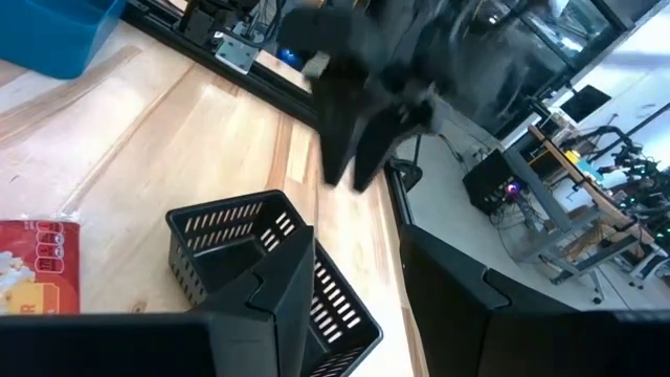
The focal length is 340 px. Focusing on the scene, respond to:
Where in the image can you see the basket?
[251, 262]

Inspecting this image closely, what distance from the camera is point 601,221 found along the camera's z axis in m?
2.778

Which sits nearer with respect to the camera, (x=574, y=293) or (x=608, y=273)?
(x=574, y=293)

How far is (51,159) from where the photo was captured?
0.867ft

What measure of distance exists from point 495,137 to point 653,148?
153.1 cm

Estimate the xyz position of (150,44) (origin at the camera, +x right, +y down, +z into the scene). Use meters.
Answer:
(-0.245, -0.191, 0.451)

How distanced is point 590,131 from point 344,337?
415.1cm

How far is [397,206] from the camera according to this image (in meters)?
0.529

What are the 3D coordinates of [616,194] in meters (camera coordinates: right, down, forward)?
(2.436, 0.059, 2.911)

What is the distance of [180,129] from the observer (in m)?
0.375

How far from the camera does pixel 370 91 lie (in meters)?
0.215

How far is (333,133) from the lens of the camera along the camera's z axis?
24.4 centimetres

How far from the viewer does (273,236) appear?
12.48 inches

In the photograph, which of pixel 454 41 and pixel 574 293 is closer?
pixel 454 41

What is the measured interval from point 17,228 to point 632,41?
16.721 ft

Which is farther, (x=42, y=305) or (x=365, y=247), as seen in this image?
(x=365, y=247)

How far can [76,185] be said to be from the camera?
0.262 meters

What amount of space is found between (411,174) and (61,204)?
1.613ft
